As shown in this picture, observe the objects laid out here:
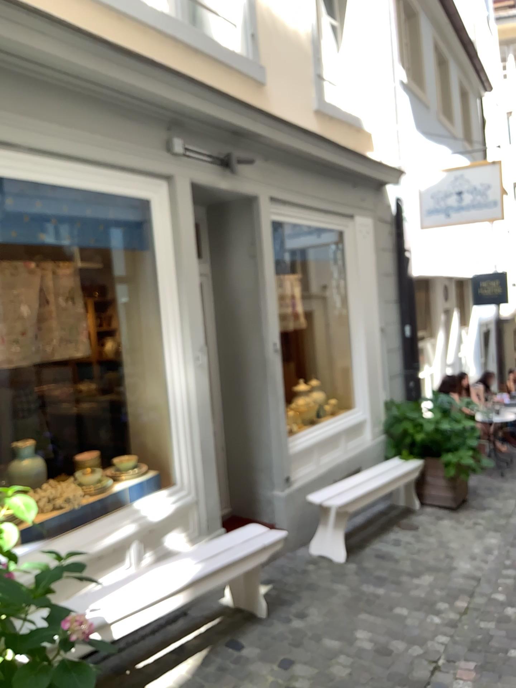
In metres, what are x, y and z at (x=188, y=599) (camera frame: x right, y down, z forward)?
(-0.34, 1.25, 2.84)

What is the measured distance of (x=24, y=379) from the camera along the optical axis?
10.7 feet

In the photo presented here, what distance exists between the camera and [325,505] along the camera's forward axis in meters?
4.42

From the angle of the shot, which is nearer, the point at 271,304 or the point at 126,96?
the point at 126,96

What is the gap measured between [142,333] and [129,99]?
1389mm

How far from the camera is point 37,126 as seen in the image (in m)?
2.76

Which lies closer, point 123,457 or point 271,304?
point 123,457

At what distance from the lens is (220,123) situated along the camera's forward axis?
3818 millimetres

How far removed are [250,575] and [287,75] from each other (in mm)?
3808

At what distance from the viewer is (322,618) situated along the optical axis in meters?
3.38

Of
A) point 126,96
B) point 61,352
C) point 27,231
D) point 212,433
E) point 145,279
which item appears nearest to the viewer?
point 27,231

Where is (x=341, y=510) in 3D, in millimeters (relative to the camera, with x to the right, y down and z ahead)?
(627, 1284, 4453)

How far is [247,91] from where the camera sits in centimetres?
410

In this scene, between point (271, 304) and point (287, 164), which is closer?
point (271, 304)

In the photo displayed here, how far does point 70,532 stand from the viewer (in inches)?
116

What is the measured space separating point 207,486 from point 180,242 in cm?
159

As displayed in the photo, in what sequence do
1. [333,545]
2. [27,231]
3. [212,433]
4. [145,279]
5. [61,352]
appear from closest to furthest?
[27,231], [61,352], [145,279], [333,545], [212,433]

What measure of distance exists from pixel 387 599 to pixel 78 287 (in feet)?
8.88

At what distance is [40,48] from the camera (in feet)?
8.50

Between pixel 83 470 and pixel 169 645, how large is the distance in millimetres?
1097

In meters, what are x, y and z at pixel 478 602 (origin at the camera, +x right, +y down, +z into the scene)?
(1.37, 1.63, 3.66)

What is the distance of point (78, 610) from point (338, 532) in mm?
2467

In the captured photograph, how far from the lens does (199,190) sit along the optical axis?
3924 millimetres
